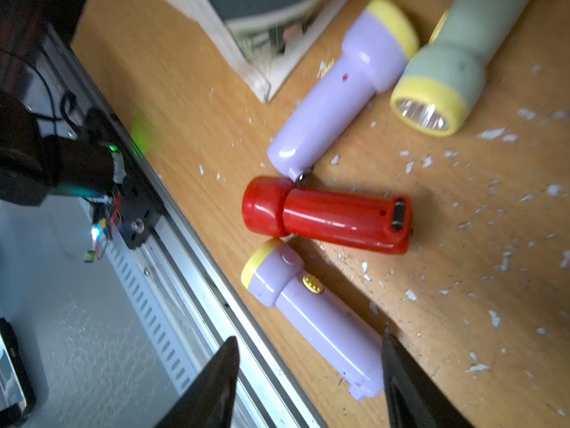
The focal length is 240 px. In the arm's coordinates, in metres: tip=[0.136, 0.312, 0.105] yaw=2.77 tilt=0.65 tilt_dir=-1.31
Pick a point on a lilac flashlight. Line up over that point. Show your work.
Lilac flashlight: pixel (379, 42)
Spot straight below the gripper: (360, 289)
Gap right in the image ≈ 0.020 m
Gap up in the image ≈ 0.150 m
Image right, in the arm's axes = (cos(yaw), sin(yaw)) = (cos(2.77), sin(2.77)) = (-0.932, 0.363)
Image up, in the arm's axes = (-sin(yaw), cos(yaw)) = (-0.363, -0.932)
Move = gap right × image right + gap up × image up = 0.020 × (-0.932, 0.363) + 0.150 × (-0.363, -0.932) = (-0.073, -0.133) m
Target = tip + move = (0.136, 0.312) + (-0.073, -0.133) = (0.063, 0.179) m
Distance to move = √((-0.073)² + (-0.133)²) = 0.152 m
Lined up already (within 0.02 m)? 0.152 ≥ 0.02, so no
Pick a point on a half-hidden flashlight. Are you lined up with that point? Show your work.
Half-hidden flashlight: pixel (344, 339)
Spot straight below the gripper: (360, 289)
Gap right in the image ≈ -0.004 m
Gap up in the image ≈ -0.024 m
Image right, in the arm's axes = (cos(yaw), sin(yaw)) = (cos(2.77), sin(2.77)) = (-0.932, 0.363)
Image up, in the arm's axes = (-sin(yaw), cos(yaw)) = (-0.363, -0.932)
Move = gap right × image right + gap up × image up = -0.004 × (-0.932, 0.363) + (-0.024) × (-0.363, -0.932) = (0.012, 0.021) m
Target = tip + move = (0.136, 0.312) + (0.012, 0.021) = (0.148, 0.333) m
Distance to move = √(0.012² + 0.021²) = 0.024 m
Lined up (within 0.02 m)? 0.024 ≥ 0.02, so no
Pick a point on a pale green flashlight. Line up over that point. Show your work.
Pale green flashlight: pixel (436, 92)
Spot straight below the gripper: (360, 289)
Gap right in the image ≈ 0.049 m
Gap up in the image ≈ 0.113 m
Image right, in the arm's axes = (cos(yaw), sin(yaw)) = (cos(2.77), sin(2.77)) = (-0.932, 0.363)
Image up, in the arm's axes = (-sin(yaw), cos(yaw)) = (-0.363, -0.932)
Move = gap right × image right + gap up × image up = 0.049 × (-0.932, 0.363) + 0.113 × (-0.363, -0.932) = (-0.087, -0.088) m
Target = tip + move = (0.136, 0.312) + (-0.087, -0.088) = (0.049, 0.224) m
Distance to move = √((-0.087)² + (-0.088)²) = 0.124 m
Lined up already (within 0.02 m)? 0.124 ≥ 0.02, so no
